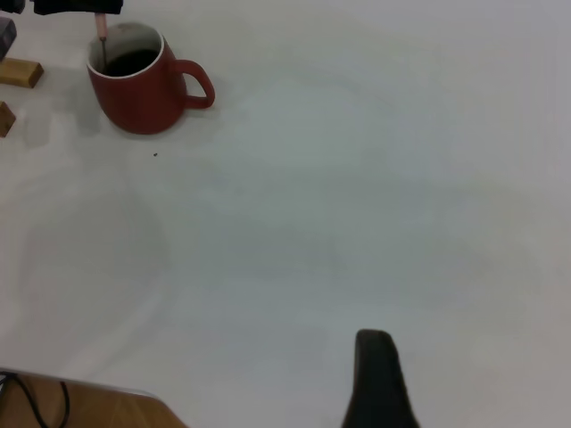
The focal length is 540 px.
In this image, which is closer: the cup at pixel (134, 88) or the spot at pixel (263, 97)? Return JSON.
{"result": "cup at pixel (134, 88)"}
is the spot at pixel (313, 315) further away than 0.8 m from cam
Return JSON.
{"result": false}
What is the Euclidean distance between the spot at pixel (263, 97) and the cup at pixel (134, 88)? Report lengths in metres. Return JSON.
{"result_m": 0.156}
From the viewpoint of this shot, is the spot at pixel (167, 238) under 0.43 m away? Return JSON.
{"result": false}
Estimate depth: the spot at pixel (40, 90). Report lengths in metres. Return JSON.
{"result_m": 0.648}
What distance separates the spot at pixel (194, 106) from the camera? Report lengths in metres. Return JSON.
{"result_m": 0.614}
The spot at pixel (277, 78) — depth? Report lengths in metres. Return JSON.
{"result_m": 0.644}
